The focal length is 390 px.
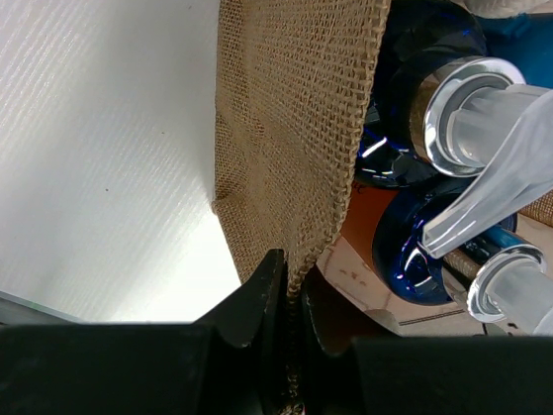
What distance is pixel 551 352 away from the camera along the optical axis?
0.103 feet

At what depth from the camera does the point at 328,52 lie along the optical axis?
0.091 metres

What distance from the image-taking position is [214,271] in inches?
10.60

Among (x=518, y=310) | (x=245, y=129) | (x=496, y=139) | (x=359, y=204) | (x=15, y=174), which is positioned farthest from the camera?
(x=15, y=174)

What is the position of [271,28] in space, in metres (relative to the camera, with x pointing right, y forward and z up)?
(-0.002, 0.134, 0.062)

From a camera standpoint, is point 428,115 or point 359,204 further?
point 359,204

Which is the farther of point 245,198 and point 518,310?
point 245,198

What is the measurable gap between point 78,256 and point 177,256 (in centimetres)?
5.9

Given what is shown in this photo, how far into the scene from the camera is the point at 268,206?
0.150m

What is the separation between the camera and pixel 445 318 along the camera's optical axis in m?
0.141

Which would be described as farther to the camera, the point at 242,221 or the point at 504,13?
the point at 242,221

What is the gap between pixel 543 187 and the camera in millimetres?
69

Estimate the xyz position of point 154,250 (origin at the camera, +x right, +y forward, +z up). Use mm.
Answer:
(-78, 250, -27)

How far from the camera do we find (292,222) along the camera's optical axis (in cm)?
12.2

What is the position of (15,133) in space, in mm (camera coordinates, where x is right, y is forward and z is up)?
(-136, 202, 39)

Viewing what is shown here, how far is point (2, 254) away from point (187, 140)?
126 millimetres

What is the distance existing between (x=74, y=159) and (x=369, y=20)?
0.191m

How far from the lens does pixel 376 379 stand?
0.101 feet

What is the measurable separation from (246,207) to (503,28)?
0.126 meters

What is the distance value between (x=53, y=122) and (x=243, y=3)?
4.61 inches

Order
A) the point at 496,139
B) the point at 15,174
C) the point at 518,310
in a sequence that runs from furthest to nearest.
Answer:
the point at 15,174, the point at 518,310, the point at 496,139

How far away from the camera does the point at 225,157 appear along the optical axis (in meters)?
0.221

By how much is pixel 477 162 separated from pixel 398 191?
0.050m
